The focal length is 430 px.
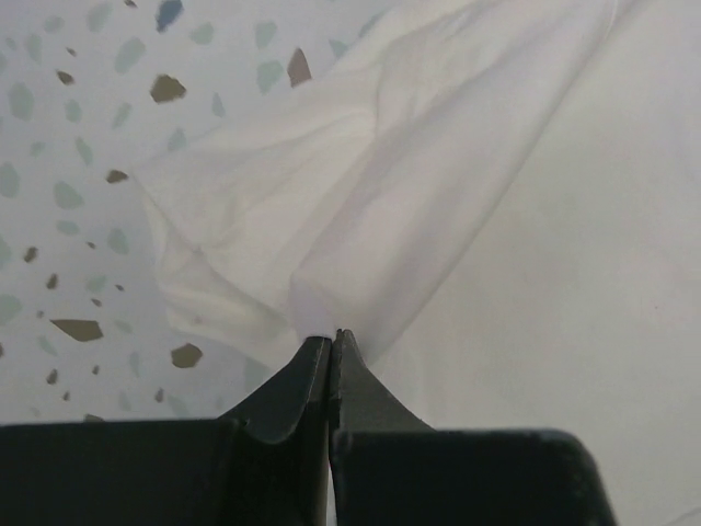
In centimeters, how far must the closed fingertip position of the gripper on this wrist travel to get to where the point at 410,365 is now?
9.6

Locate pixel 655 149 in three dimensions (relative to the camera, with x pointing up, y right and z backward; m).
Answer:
(0.057, 0.146, -0.207)

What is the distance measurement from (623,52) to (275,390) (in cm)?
22.5

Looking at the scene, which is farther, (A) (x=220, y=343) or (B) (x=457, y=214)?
(A) (x=220, y=343)

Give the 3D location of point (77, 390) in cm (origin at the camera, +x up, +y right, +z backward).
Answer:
(-7.5, -16.9, -25.4)

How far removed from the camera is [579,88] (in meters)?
0.207

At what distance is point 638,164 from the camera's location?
0.208 m

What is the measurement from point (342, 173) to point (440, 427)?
0.147 metres

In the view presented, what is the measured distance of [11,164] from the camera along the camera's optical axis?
241 mm

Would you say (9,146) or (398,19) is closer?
(398,19)

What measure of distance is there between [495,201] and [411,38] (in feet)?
0.298

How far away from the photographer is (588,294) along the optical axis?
21.8cm

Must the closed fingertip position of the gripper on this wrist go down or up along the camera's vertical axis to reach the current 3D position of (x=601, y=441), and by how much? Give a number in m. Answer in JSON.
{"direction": "down", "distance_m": 0.069}

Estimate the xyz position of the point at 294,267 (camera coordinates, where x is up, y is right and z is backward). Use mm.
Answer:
(-1, -33, -220)

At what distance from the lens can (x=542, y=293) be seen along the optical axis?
0.220 metres

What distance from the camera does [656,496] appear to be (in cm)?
22.6

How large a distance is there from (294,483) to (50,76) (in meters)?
0.275

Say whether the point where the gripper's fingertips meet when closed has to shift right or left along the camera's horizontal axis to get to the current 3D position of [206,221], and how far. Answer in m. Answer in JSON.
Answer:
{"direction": "left", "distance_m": 0.072}

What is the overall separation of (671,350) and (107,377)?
31.3 cm

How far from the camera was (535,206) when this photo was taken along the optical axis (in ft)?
0.707

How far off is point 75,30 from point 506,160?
0.240 meters

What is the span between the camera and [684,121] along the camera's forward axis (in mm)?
204

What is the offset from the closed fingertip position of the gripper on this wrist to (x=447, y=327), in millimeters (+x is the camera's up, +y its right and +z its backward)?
(-8, 56, -79)

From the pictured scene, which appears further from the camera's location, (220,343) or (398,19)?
(220,343)

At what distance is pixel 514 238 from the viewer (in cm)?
21.9
